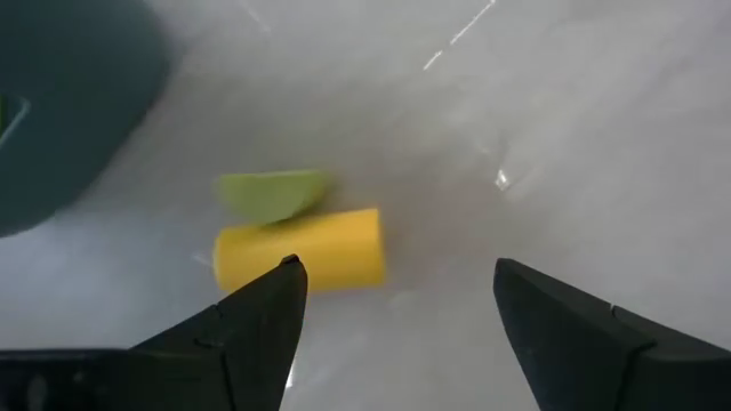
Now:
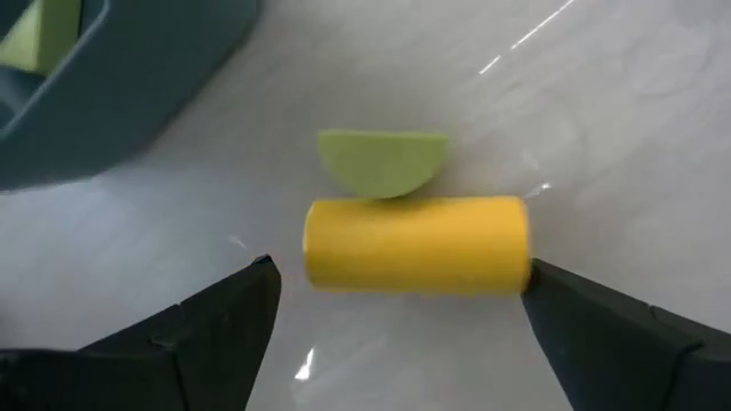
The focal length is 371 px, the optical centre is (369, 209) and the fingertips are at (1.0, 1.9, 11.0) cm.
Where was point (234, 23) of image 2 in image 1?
[143, 91]
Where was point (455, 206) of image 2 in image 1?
[326, 222]
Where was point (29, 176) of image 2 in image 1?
out of view
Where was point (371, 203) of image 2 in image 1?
[263, 228]
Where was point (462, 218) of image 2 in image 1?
[330, 232]
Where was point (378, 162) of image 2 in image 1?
[266, 196]
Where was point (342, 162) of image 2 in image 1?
[239, 199]
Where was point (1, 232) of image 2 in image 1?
out of view
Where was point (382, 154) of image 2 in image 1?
[268, 190]
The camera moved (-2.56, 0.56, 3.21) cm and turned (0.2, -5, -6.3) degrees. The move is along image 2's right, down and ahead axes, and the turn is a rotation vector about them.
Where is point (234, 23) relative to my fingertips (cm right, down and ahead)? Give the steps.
Same point in image 1: (143, 91)
Lens distortion: small
With the camera's turn undone = (143, 91) rotated by (-0.2, 5, 6.3) degrees = (199, 77)
Shift in y = 77 - 23 = 54 px
Pixels from centre = 77 - 209 = -132 px
Depth = (focal length × move down - pixels from centre × move ahead) / shift = (371 × 0.56 - (-132) × 3.21) / 54 = (207.76 - (-423.72)) / 54 = 631.48 / 54 = 11.7 cm
Right of the camera = (x - centre x) × depth / focal length = (234 - 369) × 11.7 / 371 = -4.3 cm
Down from the camera = (y - centre y) × depth / focal length = (23 - 209) × 11.7 / 371 = -5.9 cm
From the fingertips = (right, down, depth) - fingertips = (-4.3, -5.9, 11.7) - (1.0, 1.9, 11.0) = (-5.3, -7.8, 0.7) cm
Between the fingers? no
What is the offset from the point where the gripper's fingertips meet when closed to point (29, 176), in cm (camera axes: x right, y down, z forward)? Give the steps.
Same point in image 1: out of view, so can't triangulate
Depth ≈ 10.0 cm
Right of the camera = (x - centre x) × depth / focal length = (29 - 369) × 10.0 / 371 = -9.2 cm
Down from the camera = (y - centre y) × depth / focal length = (176 - 209) × 10.0 / 371 = -0.9 cm
From the fingertips = (right, down, depth) - fingertips = (-9.2, -0.9, 10.0) - (1.0, 1.9, 11.0) = (-10.2, -2.8, -1.0) cm
Between the fingers? no
